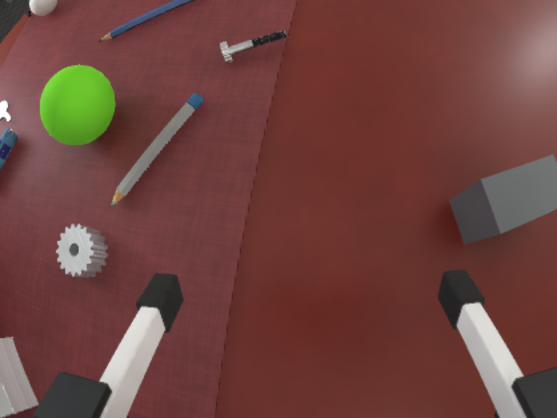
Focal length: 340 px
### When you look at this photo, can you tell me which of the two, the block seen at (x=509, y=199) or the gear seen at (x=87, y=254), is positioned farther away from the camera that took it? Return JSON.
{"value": "gear"}

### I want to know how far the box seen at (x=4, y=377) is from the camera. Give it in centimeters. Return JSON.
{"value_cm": 20.4}

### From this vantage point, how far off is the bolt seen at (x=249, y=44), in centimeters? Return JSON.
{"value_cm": 25.8}

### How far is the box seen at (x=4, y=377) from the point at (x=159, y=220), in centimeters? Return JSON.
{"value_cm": 20.9}

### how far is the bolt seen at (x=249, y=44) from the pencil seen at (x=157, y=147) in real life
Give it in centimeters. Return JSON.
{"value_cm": 11.2}

